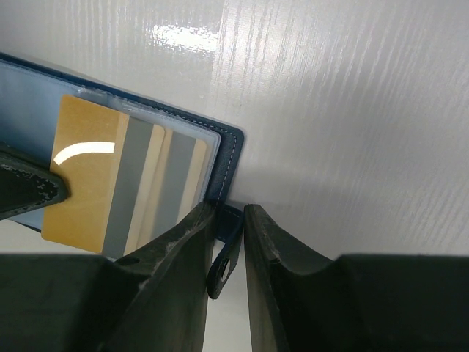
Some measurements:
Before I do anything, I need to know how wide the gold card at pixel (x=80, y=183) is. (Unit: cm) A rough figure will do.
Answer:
about 4 centimeters
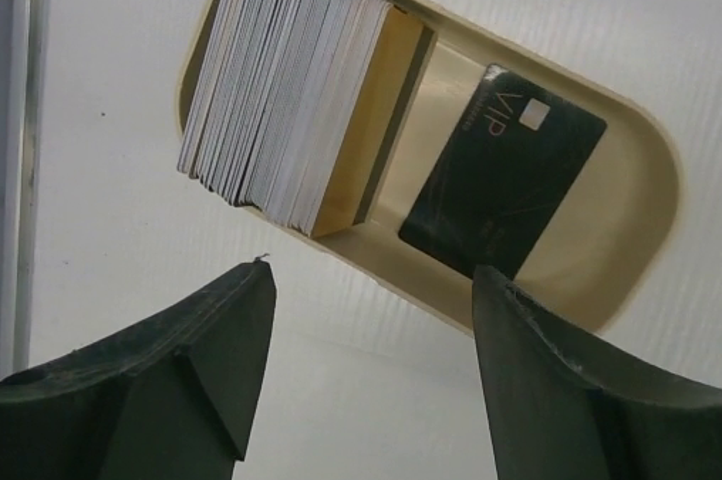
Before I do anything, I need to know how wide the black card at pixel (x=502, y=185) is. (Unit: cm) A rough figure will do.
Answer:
about 5 centimeters
